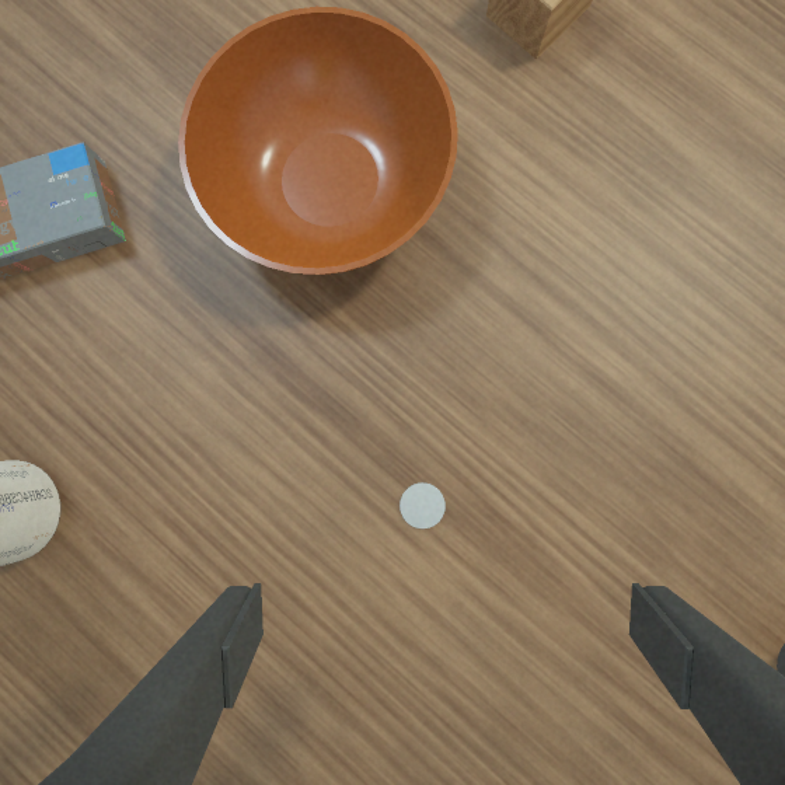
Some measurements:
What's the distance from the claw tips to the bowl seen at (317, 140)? The bowl seen at (317, 140) is 27.2 cm away.
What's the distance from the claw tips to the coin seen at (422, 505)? The coin seen at (422, 505) is 16.9 cm away.
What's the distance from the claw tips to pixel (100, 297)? Pixel (100, 297) is 27.6 cm away.
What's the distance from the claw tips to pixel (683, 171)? Pixel (683, 171) is 29.0 cm away.
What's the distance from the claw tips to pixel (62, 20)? Pixel (62, 20) is 39.3 cm away.
